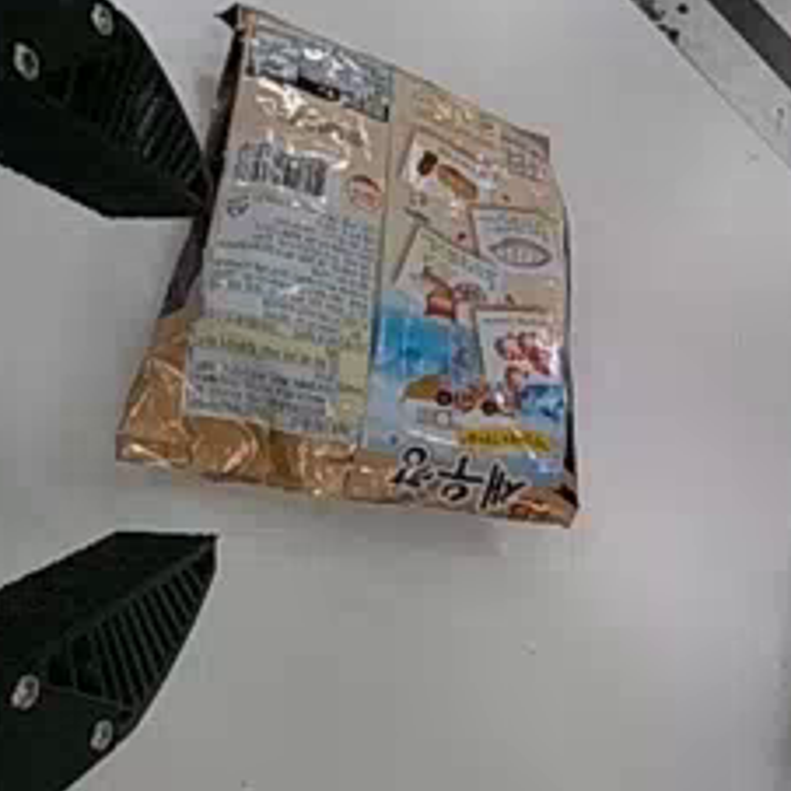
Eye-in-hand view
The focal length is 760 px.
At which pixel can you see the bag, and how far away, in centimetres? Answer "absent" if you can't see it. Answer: [372, 285], 28.6 centimeters
